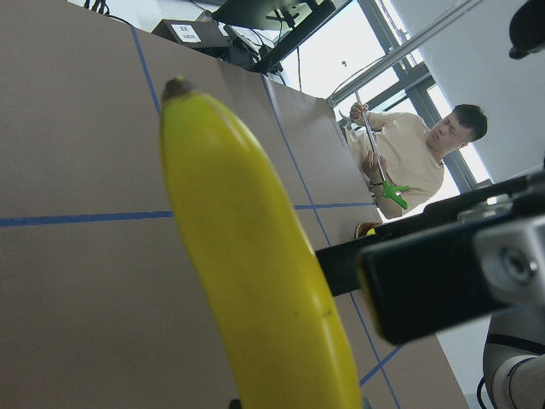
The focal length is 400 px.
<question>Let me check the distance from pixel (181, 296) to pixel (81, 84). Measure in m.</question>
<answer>0.360 m</answer>
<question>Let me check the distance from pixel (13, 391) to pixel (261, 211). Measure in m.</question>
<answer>0.403 m</answer>
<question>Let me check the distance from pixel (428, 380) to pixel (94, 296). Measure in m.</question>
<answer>0.919 m</answer>
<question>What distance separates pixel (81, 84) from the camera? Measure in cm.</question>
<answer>60.9 cm</answer>
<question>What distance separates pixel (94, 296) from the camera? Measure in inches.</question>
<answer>19.0 in</answer>
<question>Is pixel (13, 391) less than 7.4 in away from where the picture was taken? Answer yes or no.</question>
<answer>no</answer>
